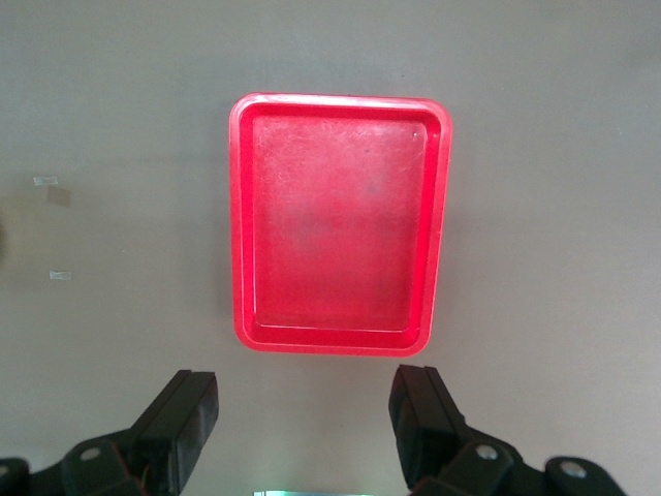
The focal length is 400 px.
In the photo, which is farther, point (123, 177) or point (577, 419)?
point (577, 419)

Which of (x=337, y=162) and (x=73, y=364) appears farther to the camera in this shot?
(x=73, y=364)

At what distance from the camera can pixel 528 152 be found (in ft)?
1.654

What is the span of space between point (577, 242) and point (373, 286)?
0.919 ft

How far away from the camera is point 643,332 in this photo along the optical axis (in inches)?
22.15

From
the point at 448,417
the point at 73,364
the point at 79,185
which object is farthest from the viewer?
the point at 73,364

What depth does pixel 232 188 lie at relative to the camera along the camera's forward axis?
0.495 meters

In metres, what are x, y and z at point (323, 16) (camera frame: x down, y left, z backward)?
(-0.277, 0.011, -0.471)

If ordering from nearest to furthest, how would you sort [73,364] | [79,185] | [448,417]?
[448,417] → [79,185] → [73,364]

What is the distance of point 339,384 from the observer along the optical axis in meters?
0.594

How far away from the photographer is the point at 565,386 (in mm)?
587

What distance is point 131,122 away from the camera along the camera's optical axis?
1.661ft

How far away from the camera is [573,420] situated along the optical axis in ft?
1.973

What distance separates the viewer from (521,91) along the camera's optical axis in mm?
487

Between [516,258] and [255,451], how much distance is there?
489mm

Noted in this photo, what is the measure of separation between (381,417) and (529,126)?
1.504 ft

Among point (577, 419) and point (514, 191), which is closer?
point (514, 191)

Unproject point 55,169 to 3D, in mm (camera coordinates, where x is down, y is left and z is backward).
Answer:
(-105, 367, -523)

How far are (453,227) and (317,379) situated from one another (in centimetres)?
29.5

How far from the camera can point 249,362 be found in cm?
58.8

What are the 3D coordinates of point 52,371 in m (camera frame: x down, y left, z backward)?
(0.184, 0.425, -0.599)

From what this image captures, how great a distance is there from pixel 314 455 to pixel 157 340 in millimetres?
301

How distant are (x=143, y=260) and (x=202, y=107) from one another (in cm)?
22.4
